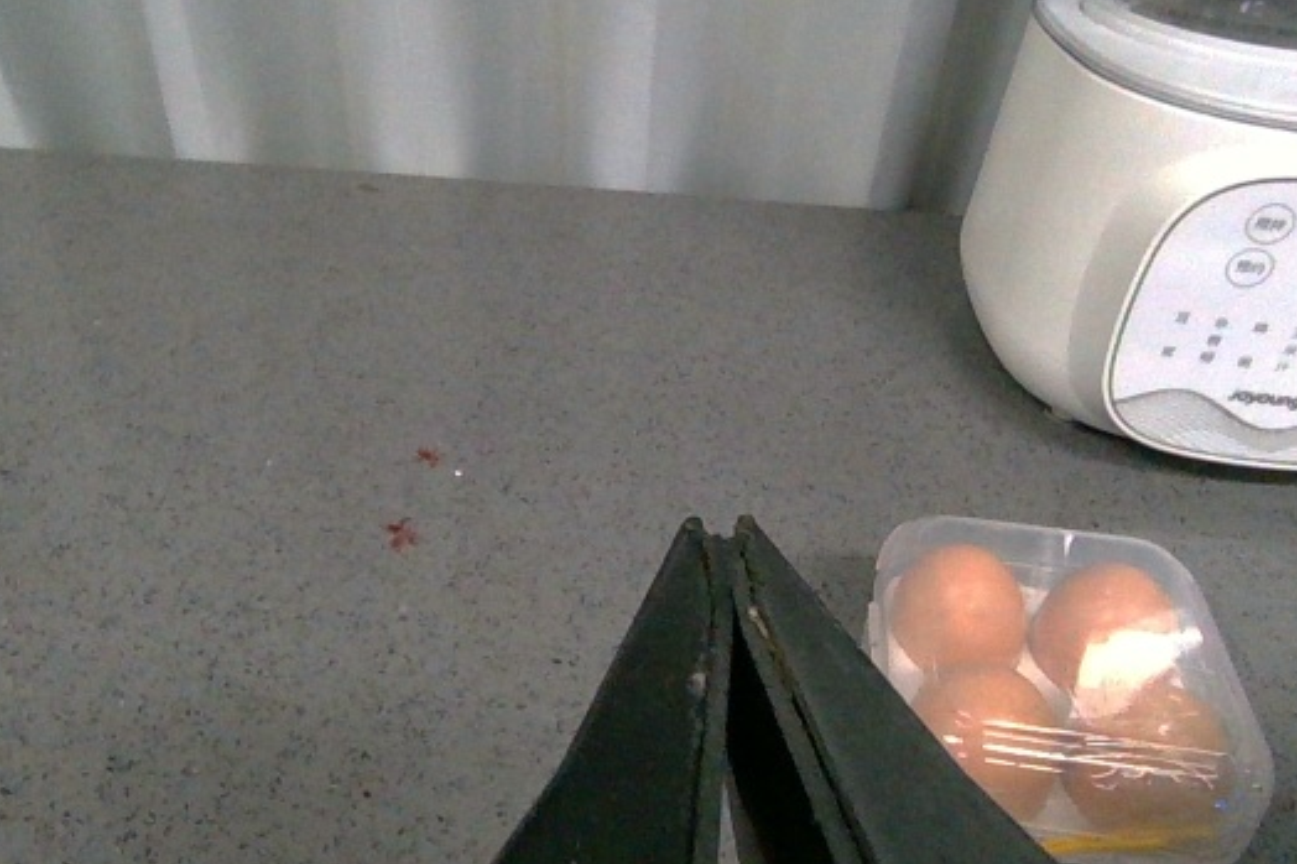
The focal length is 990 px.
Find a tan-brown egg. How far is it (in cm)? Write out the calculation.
Location: (1152, 766)
Edges: (1148, 689), (1148, 825)
Size in pixels = 825 - 689 = 136 px
Actual size ≈ 3.5 cm
Depth = focal length · actual size / size in pixels = 990 · 3.5 / 136 = 25.5 cm
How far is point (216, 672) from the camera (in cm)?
32.8
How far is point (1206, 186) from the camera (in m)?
0.361
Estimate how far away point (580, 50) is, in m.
0.624
